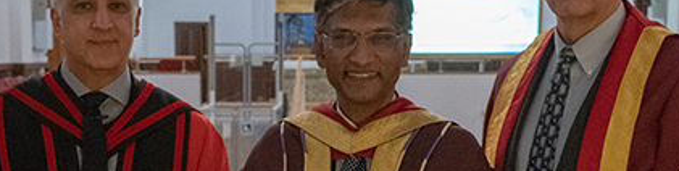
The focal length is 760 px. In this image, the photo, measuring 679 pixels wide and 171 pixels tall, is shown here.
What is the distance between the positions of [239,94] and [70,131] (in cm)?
680

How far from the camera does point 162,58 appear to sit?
1419cm

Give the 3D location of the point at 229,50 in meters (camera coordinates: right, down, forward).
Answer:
(-2.47, -0.78, 16.96)

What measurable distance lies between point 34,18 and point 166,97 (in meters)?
11.3

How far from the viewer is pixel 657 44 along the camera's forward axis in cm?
165

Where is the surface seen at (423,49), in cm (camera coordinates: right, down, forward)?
(112, -49, 1044)

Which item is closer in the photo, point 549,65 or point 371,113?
point 371,113

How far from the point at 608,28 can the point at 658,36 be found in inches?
4.2

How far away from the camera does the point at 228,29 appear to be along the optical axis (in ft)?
56.6

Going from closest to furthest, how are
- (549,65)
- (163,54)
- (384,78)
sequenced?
(384,78), (549,65), (163,54)

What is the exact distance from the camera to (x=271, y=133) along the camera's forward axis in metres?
1.62

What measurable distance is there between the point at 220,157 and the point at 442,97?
9383 mm

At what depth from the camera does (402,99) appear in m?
1.62

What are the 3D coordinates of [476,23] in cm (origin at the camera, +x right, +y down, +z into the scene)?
(181, -83, 1038)

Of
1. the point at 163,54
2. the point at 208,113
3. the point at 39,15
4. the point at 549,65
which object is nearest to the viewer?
the point at 549,65

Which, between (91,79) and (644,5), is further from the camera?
(644,5)

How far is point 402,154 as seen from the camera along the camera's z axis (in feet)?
5.04

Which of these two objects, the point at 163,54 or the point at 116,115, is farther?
the point at 163,54

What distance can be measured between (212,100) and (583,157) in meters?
5.75

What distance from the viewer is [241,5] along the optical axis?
56.6 ft

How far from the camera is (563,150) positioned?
1.66 meters

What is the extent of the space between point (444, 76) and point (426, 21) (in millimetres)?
1018

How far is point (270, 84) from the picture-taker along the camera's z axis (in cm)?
938
